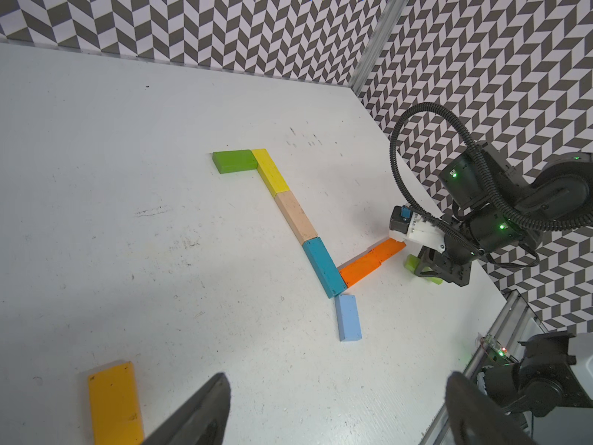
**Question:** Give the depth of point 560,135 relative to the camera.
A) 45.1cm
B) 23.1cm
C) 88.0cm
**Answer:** A)

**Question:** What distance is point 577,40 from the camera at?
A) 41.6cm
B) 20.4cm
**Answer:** A)

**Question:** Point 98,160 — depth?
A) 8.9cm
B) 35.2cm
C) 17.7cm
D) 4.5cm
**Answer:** B)

